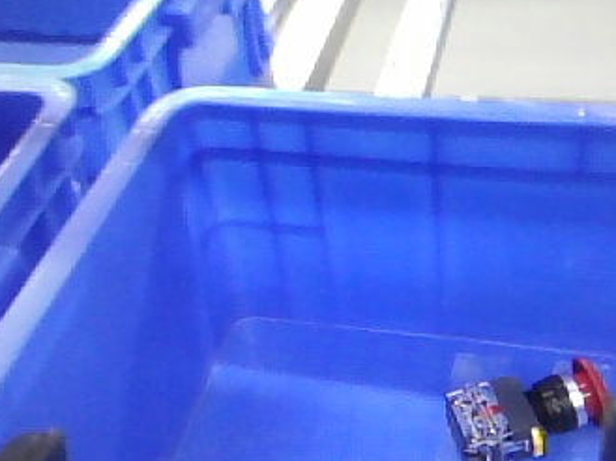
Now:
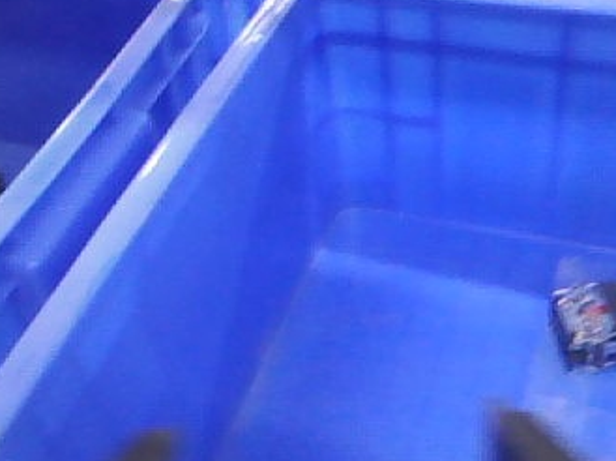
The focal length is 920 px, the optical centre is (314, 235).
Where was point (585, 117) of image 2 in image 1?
[462, 217]
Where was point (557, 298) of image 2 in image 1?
[451, 400]
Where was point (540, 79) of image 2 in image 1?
[415, 184]
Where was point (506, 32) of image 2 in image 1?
[377, 141]
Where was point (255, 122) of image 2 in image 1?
[130, 249]
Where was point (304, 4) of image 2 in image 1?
[176, 124]
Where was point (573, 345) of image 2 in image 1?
[470, 448]
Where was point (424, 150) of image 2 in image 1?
[311, 256]
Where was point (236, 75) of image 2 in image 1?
[105, 205]
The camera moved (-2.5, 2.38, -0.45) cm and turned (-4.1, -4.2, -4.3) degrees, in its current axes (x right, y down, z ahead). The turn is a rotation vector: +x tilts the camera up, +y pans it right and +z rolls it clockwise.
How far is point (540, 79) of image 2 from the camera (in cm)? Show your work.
Match in image 1: (415, 184)
Lens distortion: small
Without the rotation = (415, 184) rotated by (4.1, 4.2, 4.3) degrees = (491, 127)
Shift in x = 491 - 540 = -49 px
Pixels from centre = 491 - 314 = 177 px
Depth = (focal length · move right - pixels from centre · move ahead) / shift = (920 · (-2.5) - 177 · (-0.45)) / (-49) = (-2300 - (-79.65)) / (-49) = -2220.35 / (-49) = 45.3 cm
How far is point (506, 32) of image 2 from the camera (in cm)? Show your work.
Match in image 1: (377, 141)
Lens distortion: small
Without the rotation = (377, 141) rotated by (4.1, 4.2, 4.3) degrees = (456, 81)
Shift in x = 456 - 506 = -50 px
Pixels from centre = 456 - 314 = 142 px
Depth = (focal length · move right - pixels from centre · move ahead) / shift = (920 · (-2.5) - 142 · (-0.45)) / (-50) = (-2300 - (-63.9)) / (-50) = -2236.1 / (-50) = 44.7 cm
